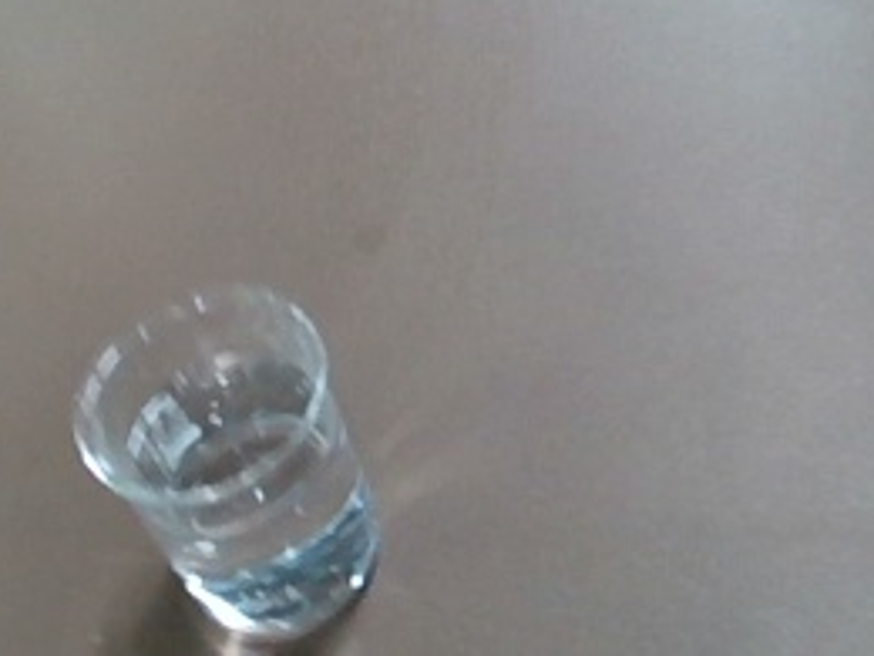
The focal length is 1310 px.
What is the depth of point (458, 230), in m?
0.34
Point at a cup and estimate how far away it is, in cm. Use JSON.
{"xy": [210, 425], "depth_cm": 28.0}
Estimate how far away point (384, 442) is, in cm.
30.3
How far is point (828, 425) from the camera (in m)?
0.28
